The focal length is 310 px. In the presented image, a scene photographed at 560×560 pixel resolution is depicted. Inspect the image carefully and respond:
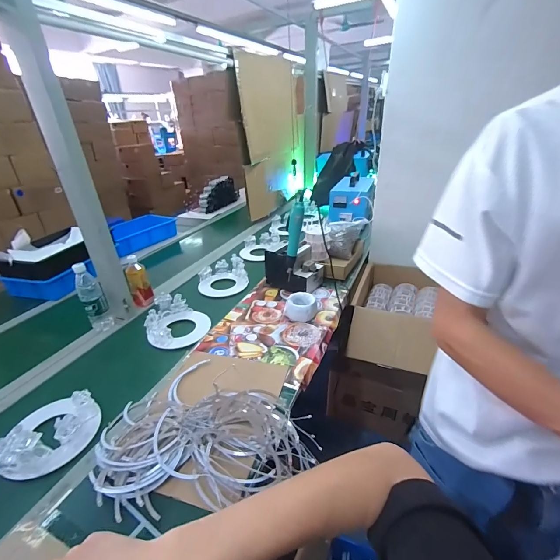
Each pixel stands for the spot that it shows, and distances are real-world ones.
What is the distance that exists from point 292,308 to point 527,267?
2.177 ft

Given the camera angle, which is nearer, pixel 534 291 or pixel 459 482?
pixel 534 291

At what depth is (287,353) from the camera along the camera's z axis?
0.850m

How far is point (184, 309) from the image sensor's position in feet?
3.445

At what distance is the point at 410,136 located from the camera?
1.317 metres

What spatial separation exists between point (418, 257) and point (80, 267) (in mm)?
940

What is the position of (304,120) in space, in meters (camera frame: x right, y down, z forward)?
(0.185, -1.245, 2.516)

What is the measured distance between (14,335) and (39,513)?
2.891 feet

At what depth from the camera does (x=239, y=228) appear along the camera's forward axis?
257.0 cm

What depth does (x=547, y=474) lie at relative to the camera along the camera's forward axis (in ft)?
1.349

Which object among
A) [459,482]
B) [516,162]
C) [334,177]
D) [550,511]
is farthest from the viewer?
[334,177]

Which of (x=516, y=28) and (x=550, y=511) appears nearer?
(x=550, y=511)

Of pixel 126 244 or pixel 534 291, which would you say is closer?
pixel 534 291

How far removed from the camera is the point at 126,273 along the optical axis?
105.4 centimetres

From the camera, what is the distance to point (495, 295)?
43.5 cm

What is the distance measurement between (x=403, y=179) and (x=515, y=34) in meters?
0.530

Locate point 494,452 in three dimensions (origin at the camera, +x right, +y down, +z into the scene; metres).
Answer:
(0.319, 0.259, 0.459)

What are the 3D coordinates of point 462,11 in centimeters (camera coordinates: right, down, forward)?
(61.2, -89.9, 112.1)

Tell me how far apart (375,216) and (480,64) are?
2.037ft

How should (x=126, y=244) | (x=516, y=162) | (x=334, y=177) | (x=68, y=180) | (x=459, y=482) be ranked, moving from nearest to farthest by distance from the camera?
(x=516, y=162) < (x=459, y=482) < (x=68, y=180) < (x=126, y=244) < (x=334, y=177)

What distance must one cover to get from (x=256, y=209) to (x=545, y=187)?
1.685 metres

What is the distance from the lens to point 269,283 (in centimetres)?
120.4

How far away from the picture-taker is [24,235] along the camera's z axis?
128.0 cm
